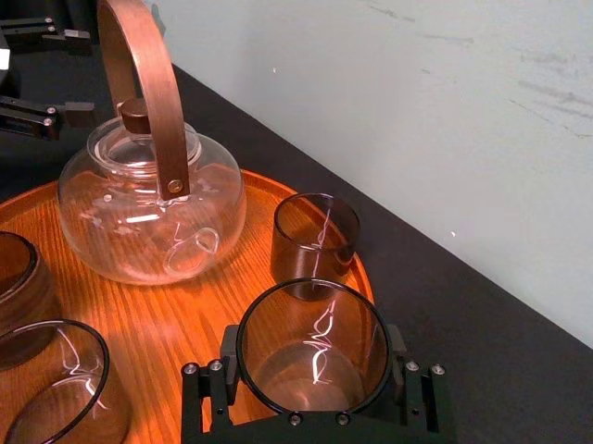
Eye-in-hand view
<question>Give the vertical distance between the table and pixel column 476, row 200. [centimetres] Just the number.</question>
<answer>5.7</answer>
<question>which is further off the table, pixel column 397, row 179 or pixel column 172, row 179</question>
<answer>pixel column 172, row 179</answer>
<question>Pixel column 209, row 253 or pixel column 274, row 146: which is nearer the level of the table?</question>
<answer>pixel column 274, row 146</answer>
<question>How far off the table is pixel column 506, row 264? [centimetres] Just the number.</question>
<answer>1.6</answer>
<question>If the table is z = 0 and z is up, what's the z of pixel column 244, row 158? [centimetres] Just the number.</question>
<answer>0.0</answer>
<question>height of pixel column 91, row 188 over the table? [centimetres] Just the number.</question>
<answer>7.9</answer>
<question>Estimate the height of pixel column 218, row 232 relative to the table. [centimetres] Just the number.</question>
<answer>5.1</answer>
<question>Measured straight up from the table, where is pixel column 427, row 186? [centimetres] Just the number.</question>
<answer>4.4</answer>
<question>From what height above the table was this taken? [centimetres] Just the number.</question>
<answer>23.6</answer>
